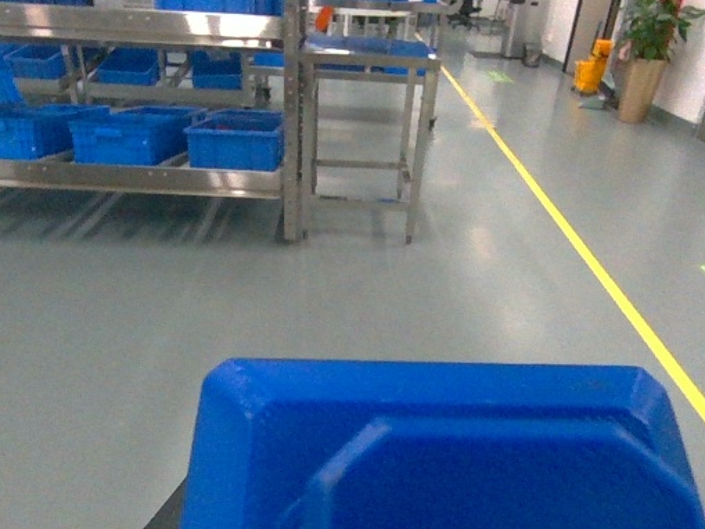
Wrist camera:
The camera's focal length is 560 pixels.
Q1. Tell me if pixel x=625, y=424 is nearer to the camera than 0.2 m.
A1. Yes

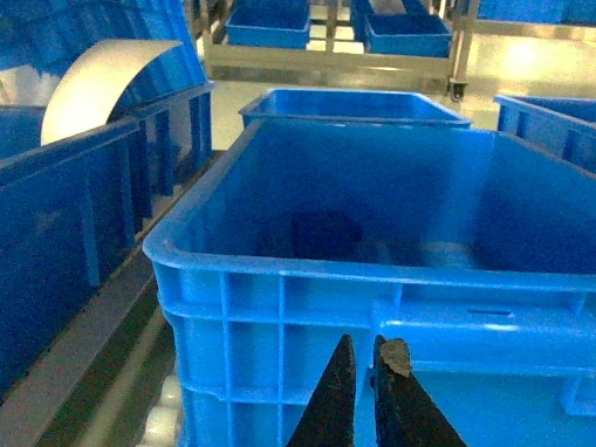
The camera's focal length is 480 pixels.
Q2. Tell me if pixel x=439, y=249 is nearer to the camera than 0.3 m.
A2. No

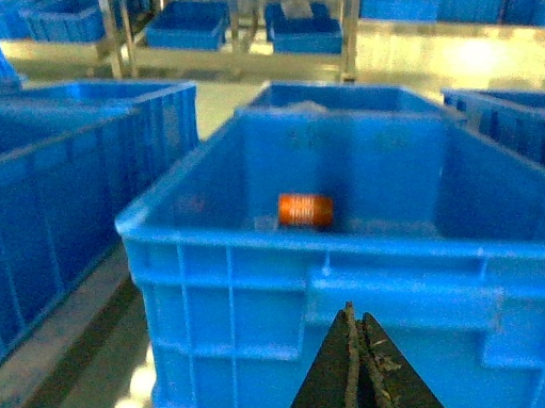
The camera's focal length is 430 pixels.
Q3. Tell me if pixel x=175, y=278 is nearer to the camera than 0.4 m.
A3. Yes

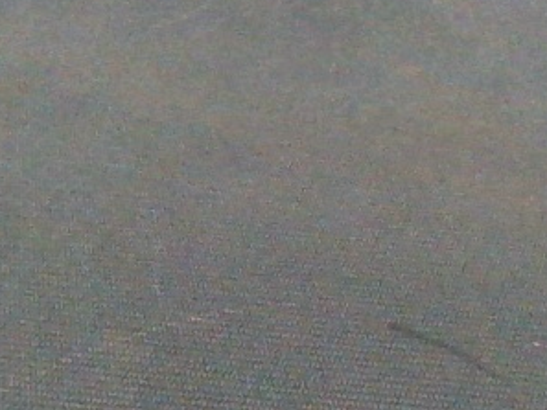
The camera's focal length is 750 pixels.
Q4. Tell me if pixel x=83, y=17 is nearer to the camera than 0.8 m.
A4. Yes

